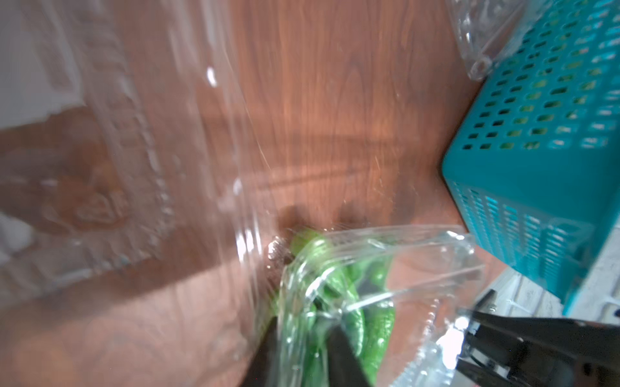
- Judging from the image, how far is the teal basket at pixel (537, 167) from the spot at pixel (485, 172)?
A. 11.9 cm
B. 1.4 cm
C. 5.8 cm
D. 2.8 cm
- D
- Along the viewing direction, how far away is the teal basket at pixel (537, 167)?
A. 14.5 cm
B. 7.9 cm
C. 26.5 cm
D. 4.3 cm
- A
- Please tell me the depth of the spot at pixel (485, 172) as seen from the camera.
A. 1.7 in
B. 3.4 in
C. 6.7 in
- C
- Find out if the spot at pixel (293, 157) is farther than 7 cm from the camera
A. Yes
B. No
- A
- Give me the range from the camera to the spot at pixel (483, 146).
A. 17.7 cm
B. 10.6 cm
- A
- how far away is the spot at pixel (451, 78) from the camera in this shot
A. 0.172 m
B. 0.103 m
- A
